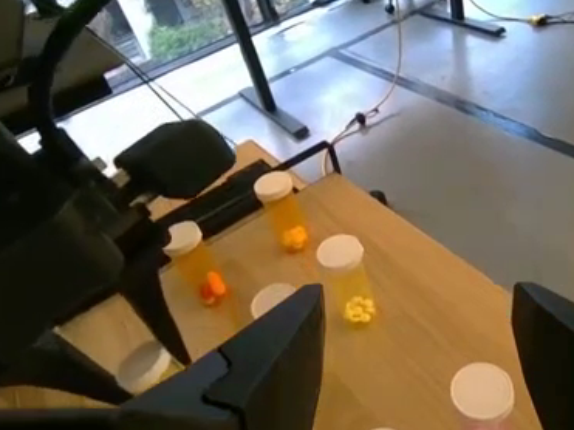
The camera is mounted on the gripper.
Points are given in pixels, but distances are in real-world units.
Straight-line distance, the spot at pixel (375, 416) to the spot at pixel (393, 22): 135.5in.
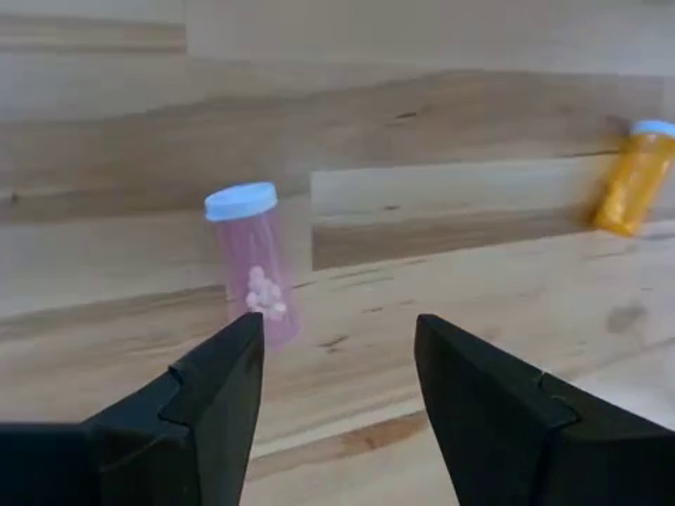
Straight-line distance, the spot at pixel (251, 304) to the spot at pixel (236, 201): 1.9in.
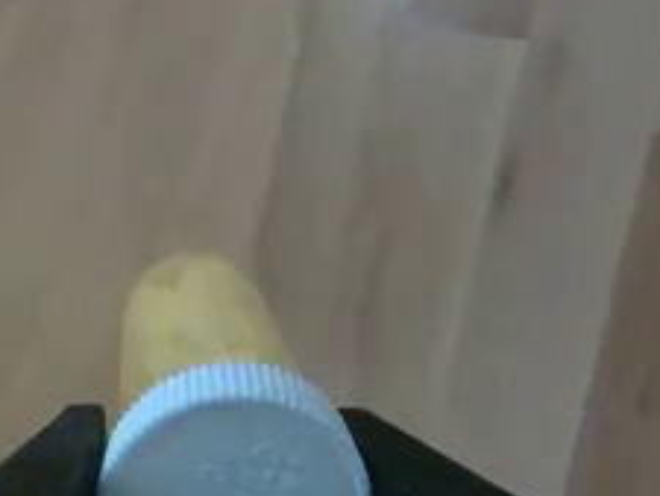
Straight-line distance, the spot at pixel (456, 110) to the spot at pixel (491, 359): 3.1in.
